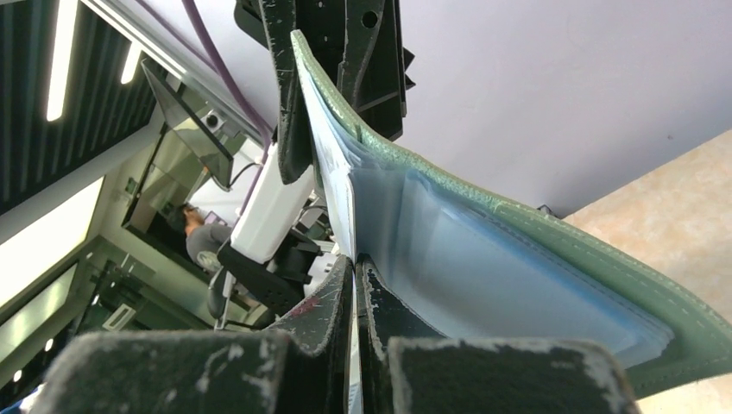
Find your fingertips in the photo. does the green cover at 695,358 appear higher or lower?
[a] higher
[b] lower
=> b
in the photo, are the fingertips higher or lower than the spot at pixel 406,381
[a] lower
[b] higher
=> b
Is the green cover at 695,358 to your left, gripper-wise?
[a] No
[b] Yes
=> a
